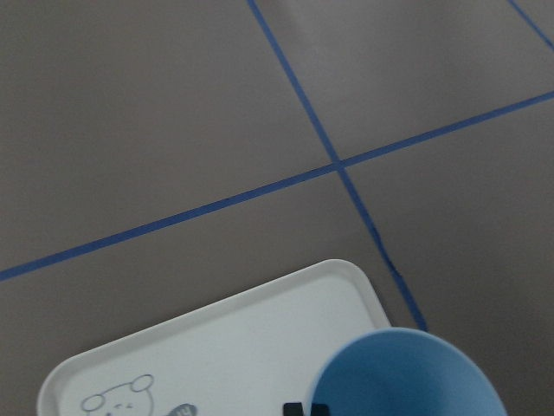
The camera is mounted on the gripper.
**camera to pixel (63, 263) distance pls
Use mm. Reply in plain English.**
Looking through the camera, pixel (63, 263) is about 391 millimeters away.

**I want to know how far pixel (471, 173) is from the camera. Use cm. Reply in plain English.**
The distance between the lens and pixel (471, 173) is 48.4 centimeters.

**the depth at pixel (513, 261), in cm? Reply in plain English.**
The estimated depth of pixel (513, 261) from the camera is 43.9 centimeters.

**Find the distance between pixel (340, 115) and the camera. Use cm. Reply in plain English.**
The range from the camera to pixel (340, 115) is 50.2 centimeters.

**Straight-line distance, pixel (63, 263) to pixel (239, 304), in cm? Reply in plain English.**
The real-world distance between pixel (63, 263) and pixel (239, 304) is approximately 17.5 centimeters.

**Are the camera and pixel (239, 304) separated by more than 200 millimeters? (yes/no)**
yes

